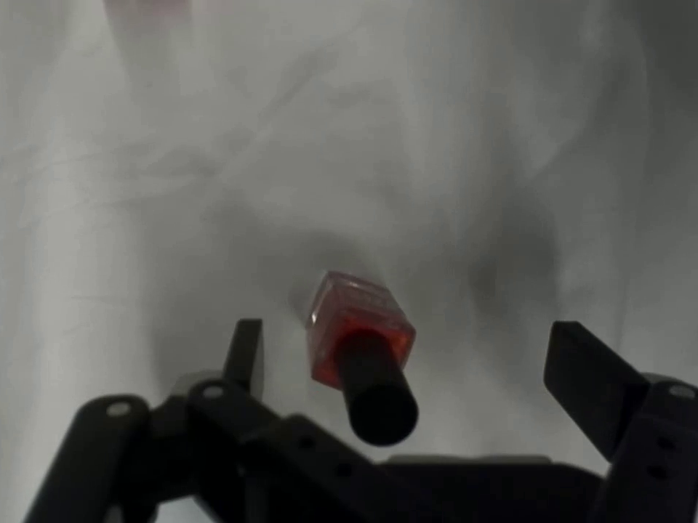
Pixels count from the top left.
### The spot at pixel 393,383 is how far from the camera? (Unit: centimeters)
13.1cm

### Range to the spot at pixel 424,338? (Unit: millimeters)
208mm

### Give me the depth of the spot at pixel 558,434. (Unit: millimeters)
222mm

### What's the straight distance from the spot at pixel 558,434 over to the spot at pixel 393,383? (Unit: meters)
0.123m

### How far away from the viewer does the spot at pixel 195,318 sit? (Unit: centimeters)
19.7cm

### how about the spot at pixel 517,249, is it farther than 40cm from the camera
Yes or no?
no

